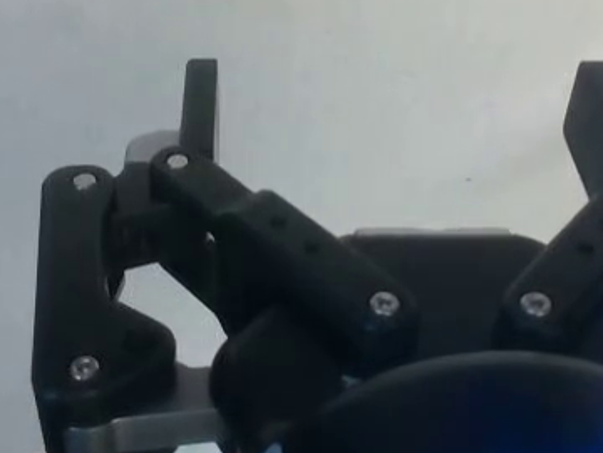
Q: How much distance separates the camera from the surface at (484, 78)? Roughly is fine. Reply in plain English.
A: About 23 inches from the camera.
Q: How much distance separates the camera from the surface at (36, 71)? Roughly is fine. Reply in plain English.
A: About 23 inches from the camera.
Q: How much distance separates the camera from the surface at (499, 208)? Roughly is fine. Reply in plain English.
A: About 26 inches from the camera.
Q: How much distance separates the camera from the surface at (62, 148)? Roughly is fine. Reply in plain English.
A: About 25 inches from the camera.
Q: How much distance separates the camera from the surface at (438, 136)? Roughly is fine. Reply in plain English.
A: About 24 inches from the camera.
